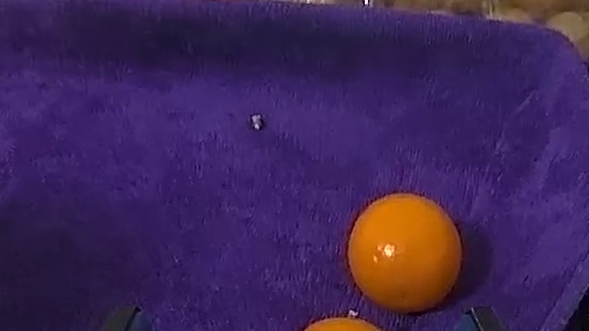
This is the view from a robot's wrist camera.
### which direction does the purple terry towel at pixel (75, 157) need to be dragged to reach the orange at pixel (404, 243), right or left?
Right

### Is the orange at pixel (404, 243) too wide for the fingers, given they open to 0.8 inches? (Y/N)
Y

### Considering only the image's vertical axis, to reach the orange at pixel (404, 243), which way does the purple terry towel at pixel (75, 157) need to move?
Down

